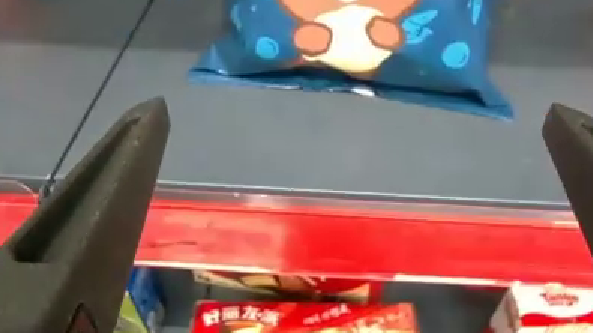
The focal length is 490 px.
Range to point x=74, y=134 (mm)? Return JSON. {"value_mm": 302}
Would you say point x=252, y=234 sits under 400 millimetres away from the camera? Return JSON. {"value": true}
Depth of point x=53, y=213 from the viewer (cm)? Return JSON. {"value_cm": 8.7}
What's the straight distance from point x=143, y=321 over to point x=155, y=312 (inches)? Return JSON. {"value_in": 1.2}
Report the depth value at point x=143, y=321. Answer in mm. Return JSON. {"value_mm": 593}
